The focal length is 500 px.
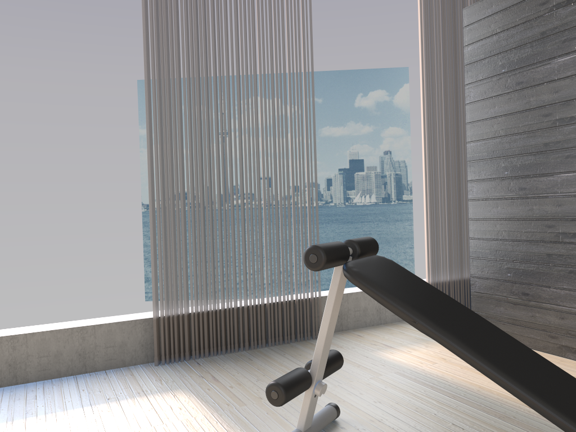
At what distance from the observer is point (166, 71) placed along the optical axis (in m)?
2.86

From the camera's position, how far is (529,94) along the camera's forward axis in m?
2.87

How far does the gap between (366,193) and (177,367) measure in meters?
30.2

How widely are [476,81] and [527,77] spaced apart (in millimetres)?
383

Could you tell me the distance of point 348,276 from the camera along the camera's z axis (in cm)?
153

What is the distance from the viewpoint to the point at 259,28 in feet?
10.2

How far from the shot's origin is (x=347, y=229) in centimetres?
3241

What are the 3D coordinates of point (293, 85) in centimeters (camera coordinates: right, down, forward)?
(4, -85, 323)

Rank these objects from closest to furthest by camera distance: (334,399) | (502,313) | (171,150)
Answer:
(334,399), (171,150), (502,313)

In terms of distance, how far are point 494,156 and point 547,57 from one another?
627 millimetres

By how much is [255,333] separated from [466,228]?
6.27 feet

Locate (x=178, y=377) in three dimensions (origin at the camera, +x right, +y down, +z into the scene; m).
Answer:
(-0.58, 0.85, 2.62)

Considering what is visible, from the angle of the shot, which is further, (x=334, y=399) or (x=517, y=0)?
(x=517, y=0)

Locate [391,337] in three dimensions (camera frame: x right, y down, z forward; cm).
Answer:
(68, 80, 327)

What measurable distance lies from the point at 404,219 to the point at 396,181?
8.29 ft

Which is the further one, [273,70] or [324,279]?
[324,279]

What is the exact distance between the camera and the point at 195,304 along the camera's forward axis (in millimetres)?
2928

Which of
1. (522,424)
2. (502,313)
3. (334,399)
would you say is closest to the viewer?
(522,424)

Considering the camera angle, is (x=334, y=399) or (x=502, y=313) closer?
(x=334, y=399)

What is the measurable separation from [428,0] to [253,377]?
9.86 feet

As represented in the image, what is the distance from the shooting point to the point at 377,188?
1271 inches

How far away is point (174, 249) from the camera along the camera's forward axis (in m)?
2.87

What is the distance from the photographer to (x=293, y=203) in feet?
10.6
